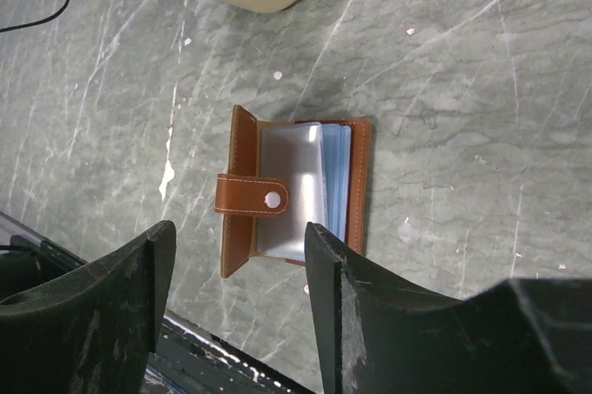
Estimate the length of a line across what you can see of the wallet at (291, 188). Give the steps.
Real span ≈ 9.9 cm
Edges: (286, 261), (296, 122)
Span in the image = √((296 − 286)² + (261 − 122)²) = 139 px
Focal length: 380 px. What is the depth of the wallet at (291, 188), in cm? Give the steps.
Depth = focal length × real span ÷ span in the image = 380 × 9.9 ÷ 139 = 27.1 cm
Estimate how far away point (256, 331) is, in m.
0.300
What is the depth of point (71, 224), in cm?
48.2
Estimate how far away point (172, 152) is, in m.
0.361
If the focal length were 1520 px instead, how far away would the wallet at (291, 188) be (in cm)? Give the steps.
Depth = focal length × real span ÷ span in the image = 1520 × 9.9 ÷ 139 = 108.3 cm
